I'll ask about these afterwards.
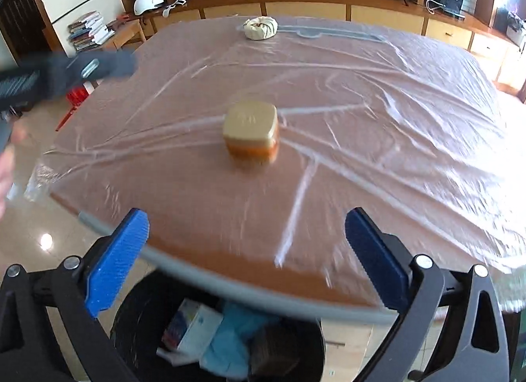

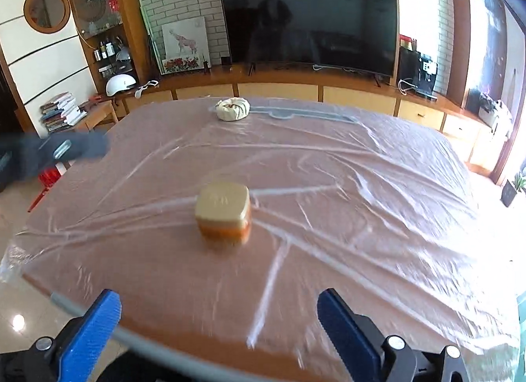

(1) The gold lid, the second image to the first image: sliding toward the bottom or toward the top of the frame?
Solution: toward the top
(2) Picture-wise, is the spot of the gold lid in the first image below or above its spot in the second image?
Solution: above
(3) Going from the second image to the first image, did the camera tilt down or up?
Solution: down
